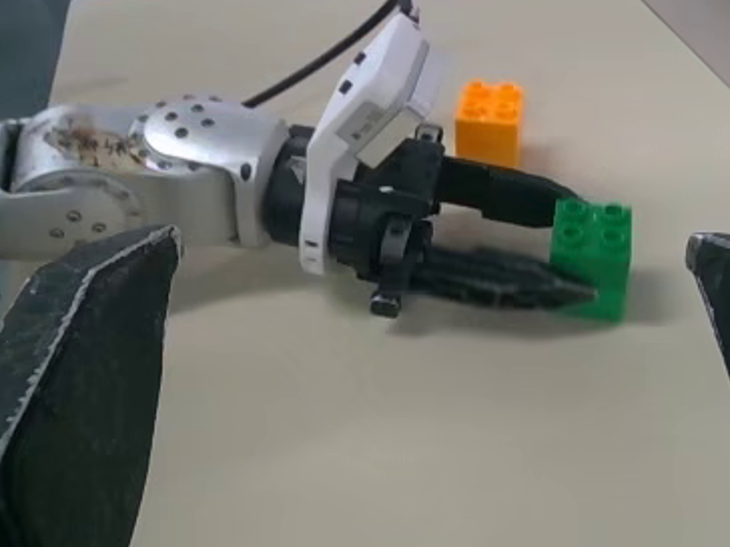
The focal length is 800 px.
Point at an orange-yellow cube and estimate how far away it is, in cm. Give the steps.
Location: (490, 119)
Edge pixels: (454, 122), (520, 125)
Size in the image = sqrt((520 - 454)^2 + (125 - 122)^2) = 66 px
Physical size: about 3.1 cm
Distance from the camera = focal length * physical size / size in the image = 800 * 3.1 / 66 = 37.6 cm
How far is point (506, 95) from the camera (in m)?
0.38
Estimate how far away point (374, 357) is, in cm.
31.9
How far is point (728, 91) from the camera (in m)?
0.44
